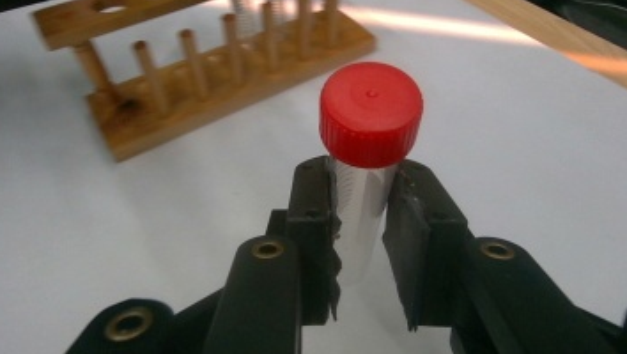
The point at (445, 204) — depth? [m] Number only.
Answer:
0.079
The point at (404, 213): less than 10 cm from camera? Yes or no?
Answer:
yes
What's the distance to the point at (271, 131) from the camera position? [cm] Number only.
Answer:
29.5
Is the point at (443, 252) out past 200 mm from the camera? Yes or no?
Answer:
no
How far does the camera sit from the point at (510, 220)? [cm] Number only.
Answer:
24.6
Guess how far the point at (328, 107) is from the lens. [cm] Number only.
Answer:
6.6
